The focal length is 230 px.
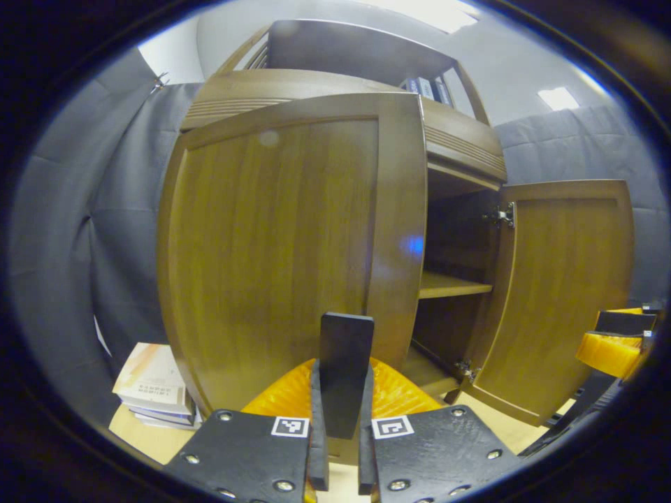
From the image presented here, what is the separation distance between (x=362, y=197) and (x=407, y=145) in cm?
5.6

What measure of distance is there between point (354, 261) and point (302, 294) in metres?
0.048

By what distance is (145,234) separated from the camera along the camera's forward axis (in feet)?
1.952

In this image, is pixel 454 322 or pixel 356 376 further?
pixel 454 322

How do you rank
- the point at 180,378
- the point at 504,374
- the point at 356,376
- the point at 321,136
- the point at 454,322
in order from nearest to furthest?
the point at 356,376
the point at 321,136
the point at 504,374
the point at 180,378
the point at 454,322

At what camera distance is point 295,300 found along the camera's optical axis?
16.4 centimetres

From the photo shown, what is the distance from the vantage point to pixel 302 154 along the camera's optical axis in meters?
0.154

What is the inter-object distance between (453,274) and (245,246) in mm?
490

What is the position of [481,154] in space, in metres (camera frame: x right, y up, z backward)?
(0.282, 0.215, -0.325)

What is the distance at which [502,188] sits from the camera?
34.5 centimetres

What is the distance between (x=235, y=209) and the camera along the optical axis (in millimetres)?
168

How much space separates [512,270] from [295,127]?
43.9 cm

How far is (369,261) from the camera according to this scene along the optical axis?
0.505ft

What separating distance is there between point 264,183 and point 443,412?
197 millimetres

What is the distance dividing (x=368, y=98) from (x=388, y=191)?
0.095m

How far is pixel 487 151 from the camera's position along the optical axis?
0.330 meters

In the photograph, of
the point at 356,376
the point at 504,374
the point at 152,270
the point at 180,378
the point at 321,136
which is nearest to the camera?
the point at 356,376

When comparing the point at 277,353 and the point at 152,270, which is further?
the point at 152,270

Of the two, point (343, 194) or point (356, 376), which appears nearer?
point (356, 376)

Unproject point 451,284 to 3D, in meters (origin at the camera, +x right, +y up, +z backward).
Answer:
(0.226, -0.072, -0.387)

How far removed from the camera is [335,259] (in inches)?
6.21

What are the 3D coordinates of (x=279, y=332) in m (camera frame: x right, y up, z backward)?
(-0.045, -0.075, -0.167)

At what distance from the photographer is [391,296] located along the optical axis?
0.151 m
